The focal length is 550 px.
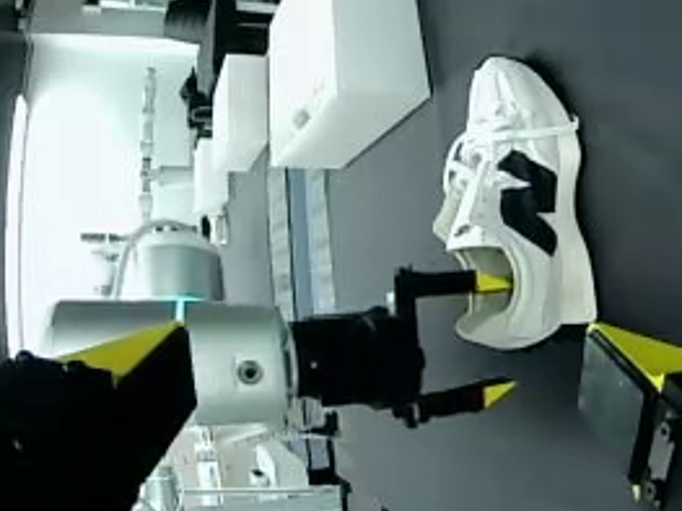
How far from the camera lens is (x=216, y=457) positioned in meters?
4.334

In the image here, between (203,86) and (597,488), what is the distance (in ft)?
12.811

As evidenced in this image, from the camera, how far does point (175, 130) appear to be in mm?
4780

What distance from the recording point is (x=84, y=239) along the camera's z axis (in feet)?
5.839

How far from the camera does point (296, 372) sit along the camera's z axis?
401mm

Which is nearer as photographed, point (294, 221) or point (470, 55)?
point (470, 55)

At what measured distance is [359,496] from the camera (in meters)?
2.064

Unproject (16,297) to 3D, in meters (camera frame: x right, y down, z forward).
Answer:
(-2.937, 0.526, 4.353)

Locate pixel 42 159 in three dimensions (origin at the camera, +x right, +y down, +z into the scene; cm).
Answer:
(-283.9, -76.0, 456.4)

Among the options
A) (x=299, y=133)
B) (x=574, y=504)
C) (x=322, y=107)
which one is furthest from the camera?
(x=299, y=133)

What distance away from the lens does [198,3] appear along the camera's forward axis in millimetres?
4481

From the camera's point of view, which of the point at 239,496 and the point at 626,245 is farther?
the point at 239,496

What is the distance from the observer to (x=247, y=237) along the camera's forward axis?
2.115m

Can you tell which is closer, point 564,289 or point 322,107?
point 564,289

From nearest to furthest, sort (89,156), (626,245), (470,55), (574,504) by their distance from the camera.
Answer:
(626,245) < (574,504) < (470,55) < (89,156)

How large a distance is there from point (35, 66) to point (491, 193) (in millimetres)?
5468

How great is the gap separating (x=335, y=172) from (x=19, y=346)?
447.6cm

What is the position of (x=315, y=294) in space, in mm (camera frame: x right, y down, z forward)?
(-61, 93, 1292)

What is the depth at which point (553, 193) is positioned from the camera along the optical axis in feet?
1.529

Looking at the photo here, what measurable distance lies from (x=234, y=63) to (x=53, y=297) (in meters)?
3.783

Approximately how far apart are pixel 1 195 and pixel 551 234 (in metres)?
5.154

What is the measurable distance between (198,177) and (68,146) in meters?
2.654

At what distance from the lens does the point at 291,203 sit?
1515 millimetres
